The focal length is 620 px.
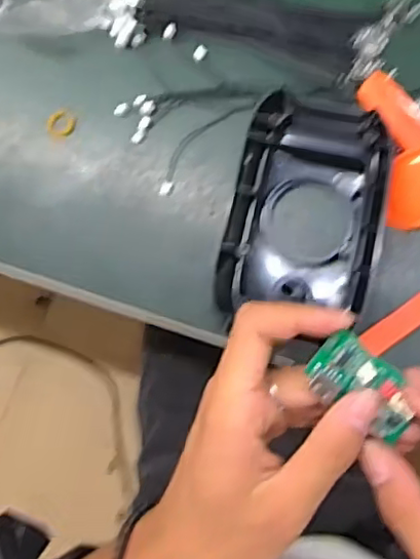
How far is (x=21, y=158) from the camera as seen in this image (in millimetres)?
453

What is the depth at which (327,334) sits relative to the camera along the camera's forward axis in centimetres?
29.7

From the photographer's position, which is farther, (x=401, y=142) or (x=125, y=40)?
(x=125, y=40)

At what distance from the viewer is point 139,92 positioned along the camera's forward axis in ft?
1.438

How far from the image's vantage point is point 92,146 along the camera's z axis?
0.446 metres

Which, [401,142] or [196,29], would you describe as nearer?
[401,142]

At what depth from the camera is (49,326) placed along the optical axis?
1233 millimetres

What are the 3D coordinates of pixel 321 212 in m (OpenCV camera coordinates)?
(0.075, -0.045, 0.411)

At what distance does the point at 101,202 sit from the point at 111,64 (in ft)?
0.327

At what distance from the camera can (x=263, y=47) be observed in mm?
428

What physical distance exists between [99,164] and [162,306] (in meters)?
0.108

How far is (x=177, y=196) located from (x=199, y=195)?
1.6 cm

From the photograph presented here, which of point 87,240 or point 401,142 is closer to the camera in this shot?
point 401,142

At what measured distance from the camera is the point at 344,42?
41.6 cm

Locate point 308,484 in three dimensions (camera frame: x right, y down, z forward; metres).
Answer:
(0.045, 0.088, 0.291)

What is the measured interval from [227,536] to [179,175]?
227 mm

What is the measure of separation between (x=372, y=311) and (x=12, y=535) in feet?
0.745

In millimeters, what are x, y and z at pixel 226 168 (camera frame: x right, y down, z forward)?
(11, -77, 427)

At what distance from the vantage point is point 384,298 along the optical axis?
40.1 centimetres

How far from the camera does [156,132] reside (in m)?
0.438
